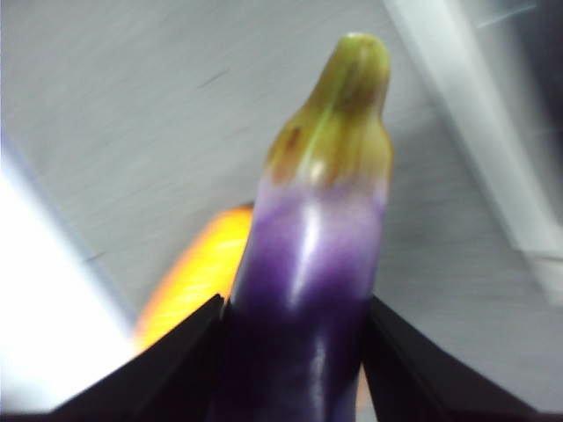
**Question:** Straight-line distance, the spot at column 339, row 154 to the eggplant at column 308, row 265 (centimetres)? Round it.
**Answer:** Close to 3 cm.

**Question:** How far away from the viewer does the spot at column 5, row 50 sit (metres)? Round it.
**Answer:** It's about 0.29 m away.

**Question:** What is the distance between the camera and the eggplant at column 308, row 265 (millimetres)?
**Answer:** Somewhere near 90 mm.

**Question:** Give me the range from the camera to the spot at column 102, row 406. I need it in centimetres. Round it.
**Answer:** It's roughly 7 cm from the lens.

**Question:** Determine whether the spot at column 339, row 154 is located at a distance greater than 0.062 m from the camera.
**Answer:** Yep

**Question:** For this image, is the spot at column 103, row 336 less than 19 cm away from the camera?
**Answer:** Nope

